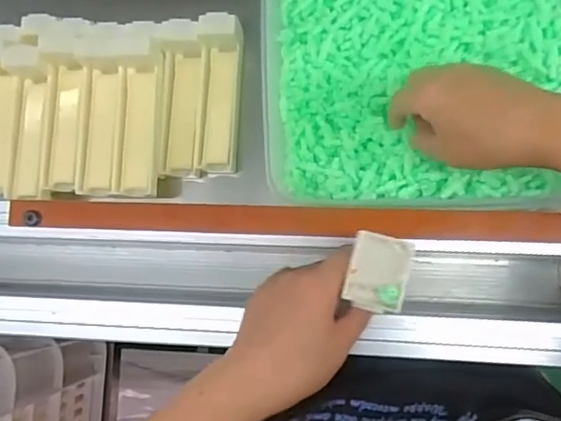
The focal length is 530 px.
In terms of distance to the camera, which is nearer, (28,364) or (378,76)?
(378,76)

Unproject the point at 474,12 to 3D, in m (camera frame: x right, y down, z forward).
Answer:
(0.160, -0.163, 0.437)

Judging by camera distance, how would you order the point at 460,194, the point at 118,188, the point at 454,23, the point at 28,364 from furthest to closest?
1. the point at 28,364
2. the point at 118,188
3. the point at 454,23
4. the point at 460,194

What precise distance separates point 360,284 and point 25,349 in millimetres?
406

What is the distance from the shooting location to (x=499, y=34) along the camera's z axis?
0.43 m

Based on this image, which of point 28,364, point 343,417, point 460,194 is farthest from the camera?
point 28,364

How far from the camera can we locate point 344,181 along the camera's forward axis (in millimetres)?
432

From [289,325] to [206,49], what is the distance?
1.000ft

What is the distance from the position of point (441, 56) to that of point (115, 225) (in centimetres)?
29.6

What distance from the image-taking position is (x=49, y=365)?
22.71 inches

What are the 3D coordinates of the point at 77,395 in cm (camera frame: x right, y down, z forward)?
(-24.8, 22.5, 64.5)

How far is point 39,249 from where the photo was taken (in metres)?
0.54

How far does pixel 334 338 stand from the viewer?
1.067 feet

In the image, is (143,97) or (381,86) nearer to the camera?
(381,86)

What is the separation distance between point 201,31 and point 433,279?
1.018 ft

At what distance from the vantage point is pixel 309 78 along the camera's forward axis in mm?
450

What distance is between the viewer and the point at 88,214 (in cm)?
39.6

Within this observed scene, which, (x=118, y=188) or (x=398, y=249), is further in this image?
(x=118, y=188)

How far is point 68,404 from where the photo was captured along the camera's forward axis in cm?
61.6

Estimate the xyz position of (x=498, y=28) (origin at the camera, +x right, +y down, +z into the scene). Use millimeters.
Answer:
(176, -147, 427)

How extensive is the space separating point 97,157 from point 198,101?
0.355ft

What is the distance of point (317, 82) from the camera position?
44.8 centimetres

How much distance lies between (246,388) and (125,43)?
32.1 cm
